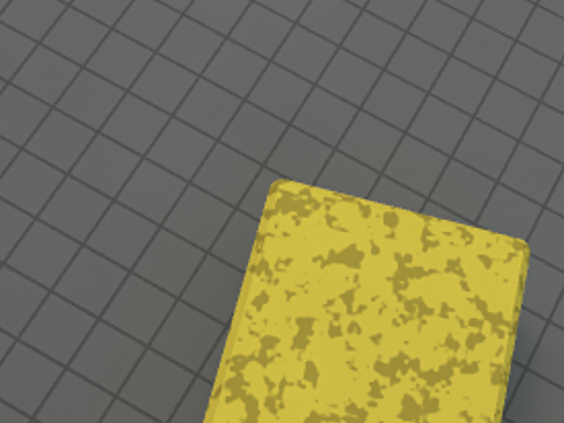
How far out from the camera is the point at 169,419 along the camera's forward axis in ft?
0.855

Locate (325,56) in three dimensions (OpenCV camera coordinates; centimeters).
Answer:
(1.2, -4.3, 29.8)

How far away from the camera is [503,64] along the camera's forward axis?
299 mm

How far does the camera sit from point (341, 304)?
23.9 cm

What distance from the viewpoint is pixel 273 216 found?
246 millimetres

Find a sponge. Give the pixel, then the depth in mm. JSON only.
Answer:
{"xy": [355, 387], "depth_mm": 233}

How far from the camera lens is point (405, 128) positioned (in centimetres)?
29.1

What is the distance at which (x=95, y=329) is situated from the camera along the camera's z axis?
0.268m

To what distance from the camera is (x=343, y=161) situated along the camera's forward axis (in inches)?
11.28

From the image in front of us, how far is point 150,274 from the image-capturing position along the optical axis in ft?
0.897

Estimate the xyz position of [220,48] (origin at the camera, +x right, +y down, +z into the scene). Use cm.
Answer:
(-1.7, -4.5, 29.7)
